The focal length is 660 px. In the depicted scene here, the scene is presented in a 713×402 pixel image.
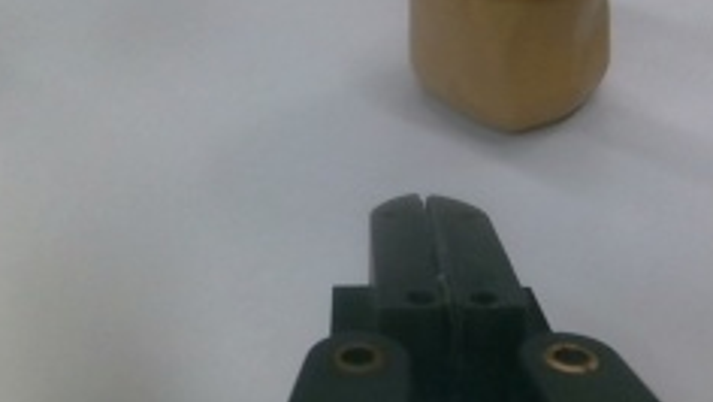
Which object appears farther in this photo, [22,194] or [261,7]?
[261,7]

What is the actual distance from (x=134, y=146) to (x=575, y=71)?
18.9cm

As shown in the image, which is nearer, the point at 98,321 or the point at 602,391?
the point at 602,391

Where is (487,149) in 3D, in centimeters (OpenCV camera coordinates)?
(5.3, -2.1, 26.6)

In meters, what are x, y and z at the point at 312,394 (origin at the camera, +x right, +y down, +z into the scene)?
(-0.004, 0.019, 0.064)

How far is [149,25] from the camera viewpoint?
1.214 ft

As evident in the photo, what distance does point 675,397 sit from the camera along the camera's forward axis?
0.599ft

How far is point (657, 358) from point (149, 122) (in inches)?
9.09

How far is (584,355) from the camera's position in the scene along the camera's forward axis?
7.0 cm

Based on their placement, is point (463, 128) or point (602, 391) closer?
point (602, 391)

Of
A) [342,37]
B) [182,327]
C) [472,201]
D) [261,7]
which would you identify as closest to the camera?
[182,327]

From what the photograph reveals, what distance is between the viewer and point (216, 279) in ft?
0.758

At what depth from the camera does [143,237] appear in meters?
0.250

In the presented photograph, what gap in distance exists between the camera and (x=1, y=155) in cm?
29.7

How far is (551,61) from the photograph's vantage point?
0.248 m

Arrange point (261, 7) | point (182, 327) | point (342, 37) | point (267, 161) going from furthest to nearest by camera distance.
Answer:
point (261, 7), point (342, 37), point (267, 161), point (182, 327)

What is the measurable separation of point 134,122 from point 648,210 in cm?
22.3

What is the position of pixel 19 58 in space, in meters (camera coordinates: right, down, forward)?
(-0.183, -0.077, 0.357)

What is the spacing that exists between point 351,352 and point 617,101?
0.242 meters

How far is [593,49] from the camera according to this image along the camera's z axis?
255 millimetres

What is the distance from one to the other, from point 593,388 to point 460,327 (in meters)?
0.018

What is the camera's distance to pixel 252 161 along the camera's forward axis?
275 mm
